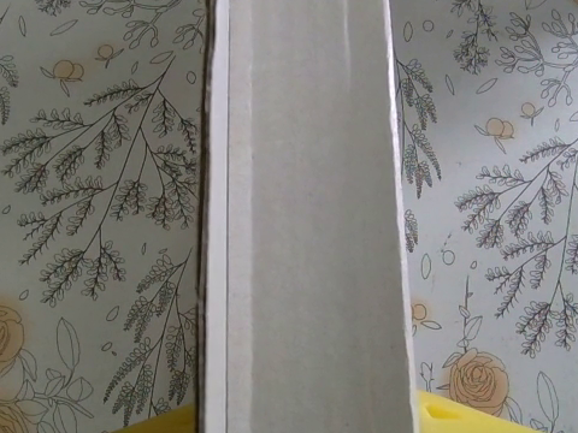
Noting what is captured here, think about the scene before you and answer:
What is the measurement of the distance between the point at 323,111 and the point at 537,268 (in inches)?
6.73

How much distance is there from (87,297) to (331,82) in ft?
0.515

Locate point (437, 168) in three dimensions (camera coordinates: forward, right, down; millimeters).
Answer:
(215, 69, -22)

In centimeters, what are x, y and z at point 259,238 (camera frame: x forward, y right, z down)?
(7.0, -0.4, 0.3)

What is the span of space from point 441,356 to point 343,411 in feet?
0.474

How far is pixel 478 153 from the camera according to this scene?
0.218 meters

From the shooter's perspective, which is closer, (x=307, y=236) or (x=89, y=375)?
(x=307, y=236)

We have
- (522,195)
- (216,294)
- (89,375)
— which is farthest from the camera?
(522,195)

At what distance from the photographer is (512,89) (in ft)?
0.747

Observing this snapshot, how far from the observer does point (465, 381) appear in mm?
190

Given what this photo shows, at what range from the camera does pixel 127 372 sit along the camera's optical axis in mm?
187

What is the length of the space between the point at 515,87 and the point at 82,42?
8.19 inches

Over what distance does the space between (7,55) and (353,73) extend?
0.674 ft

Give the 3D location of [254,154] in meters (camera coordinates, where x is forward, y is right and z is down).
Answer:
(0.073, -0.005, -0.009)

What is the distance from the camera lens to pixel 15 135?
0.212m

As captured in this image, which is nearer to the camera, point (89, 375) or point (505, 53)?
point (89, 375)

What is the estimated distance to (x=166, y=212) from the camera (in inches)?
8.07

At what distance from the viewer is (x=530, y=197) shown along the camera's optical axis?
213mm

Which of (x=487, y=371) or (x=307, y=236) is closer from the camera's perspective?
(x=307, y=236)

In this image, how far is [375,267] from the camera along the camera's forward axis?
0.069 meters

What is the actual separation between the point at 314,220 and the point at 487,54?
20.4 centimetres

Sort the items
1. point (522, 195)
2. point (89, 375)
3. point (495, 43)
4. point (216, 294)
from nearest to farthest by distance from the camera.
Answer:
point (216, 294) < point (89, 375) < point (522, 195) < point (495, 43)

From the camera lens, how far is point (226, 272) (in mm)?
68
